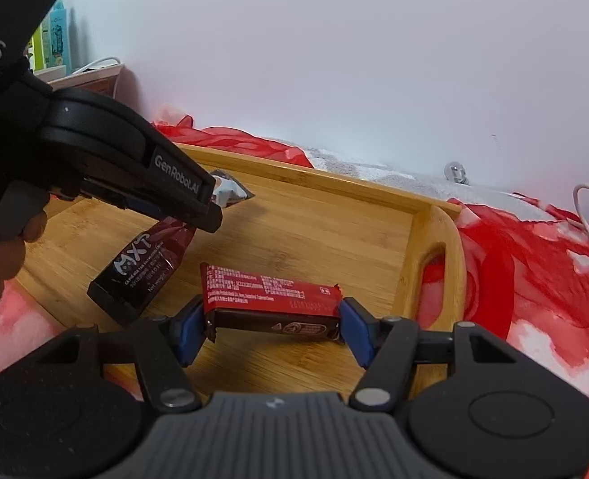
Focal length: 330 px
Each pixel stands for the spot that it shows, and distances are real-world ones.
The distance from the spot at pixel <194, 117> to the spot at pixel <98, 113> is 0.539 m.
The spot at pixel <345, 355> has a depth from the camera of 0.163 m.
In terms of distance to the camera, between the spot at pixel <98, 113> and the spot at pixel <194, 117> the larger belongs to the spot at pixel <194, 117>.
